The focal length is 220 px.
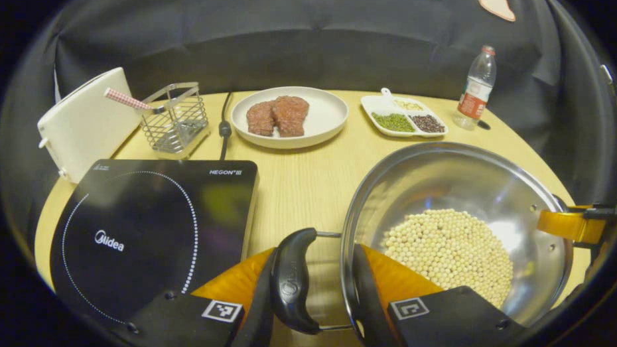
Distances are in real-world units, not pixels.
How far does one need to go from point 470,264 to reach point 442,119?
39.2 centimetres

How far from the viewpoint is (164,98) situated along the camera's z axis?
1.574 feet

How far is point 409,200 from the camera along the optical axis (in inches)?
8.46

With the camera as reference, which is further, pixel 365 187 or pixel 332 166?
pixel 332 166

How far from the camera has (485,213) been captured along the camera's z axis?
0.663ft

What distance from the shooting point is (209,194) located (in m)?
0.189

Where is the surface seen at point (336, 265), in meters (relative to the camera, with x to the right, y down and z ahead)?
(0.027, 0.104, 0.191)

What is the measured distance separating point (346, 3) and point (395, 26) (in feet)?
0.439

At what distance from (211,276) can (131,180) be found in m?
0.172

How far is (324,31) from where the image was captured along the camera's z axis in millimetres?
378

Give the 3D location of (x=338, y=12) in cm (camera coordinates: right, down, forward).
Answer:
(6.4, -40.3, 34.1)

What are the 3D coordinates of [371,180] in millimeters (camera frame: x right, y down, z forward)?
(52, 7, 172)

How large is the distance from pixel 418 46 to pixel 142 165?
2.082 feet

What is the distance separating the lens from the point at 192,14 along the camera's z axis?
1.002 ft

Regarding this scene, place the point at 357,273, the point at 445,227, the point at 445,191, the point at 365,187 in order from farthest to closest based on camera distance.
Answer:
1. the point at 445,191
2. the point at 445,227
3. the point at 365,187
4. the point at 357,273

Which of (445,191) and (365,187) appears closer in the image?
(365,187)

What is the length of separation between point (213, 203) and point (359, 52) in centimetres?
47.7

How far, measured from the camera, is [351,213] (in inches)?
5.88

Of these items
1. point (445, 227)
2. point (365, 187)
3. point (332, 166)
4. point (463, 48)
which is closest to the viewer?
point (365, 187)

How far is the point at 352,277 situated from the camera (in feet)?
0.366

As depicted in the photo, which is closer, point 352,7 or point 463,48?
point 352,7

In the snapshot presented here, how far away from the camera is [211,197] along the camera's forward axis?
186 mm

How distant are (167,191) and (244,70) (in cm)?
40.3
